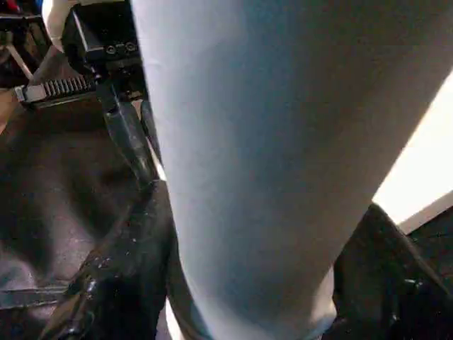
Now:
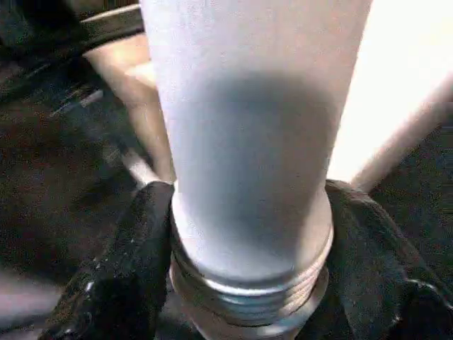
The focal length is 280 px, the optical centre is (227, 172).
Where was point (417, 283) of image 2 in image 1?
on the gripper
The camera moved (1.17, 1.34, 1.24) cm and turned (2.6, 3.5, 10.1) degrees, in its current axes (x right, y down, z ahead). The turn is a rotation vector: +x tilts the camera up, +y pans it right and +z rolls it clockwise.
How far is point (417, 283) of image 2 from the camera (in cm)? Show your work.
Match in image 1: it moves with the camera, so can't triangulate
Depth by eye: about 5.2 cm
